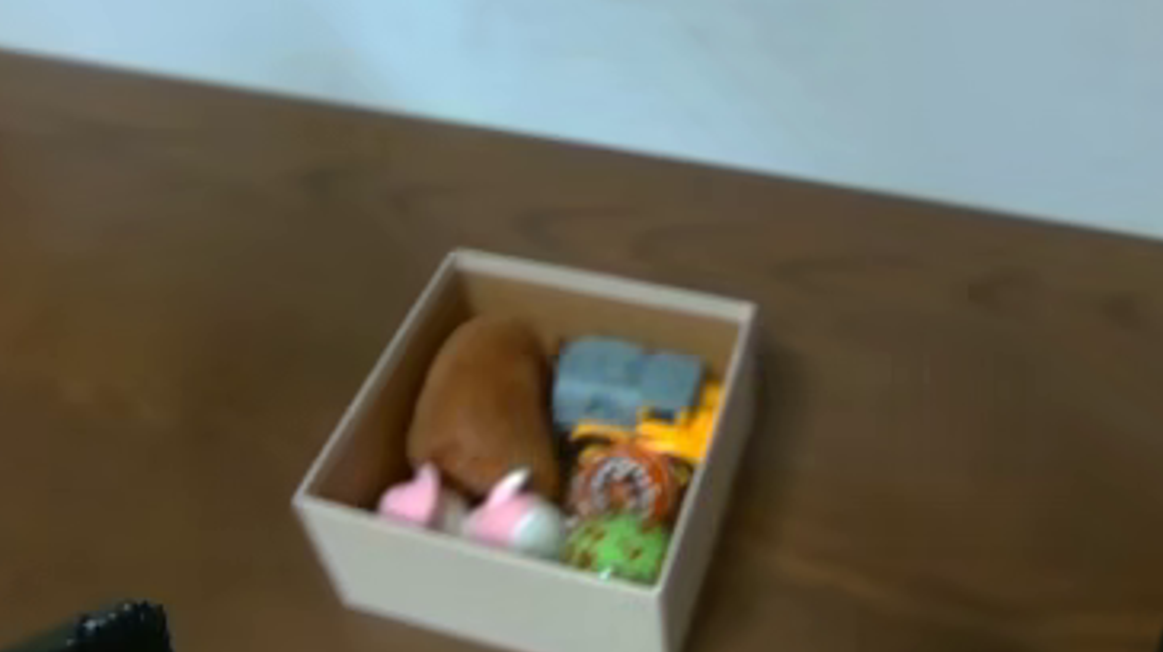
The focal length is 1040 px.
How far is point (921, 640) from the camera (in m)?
0.542
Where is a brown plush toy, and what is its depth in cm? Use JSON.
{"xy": [480, 433], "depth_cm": 56.1}
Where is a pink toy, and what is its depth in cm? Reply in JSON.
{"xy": [516, 522], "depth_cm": 54.4}
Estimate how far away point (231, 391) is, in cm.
68.3
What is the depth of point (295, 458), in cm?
64.3
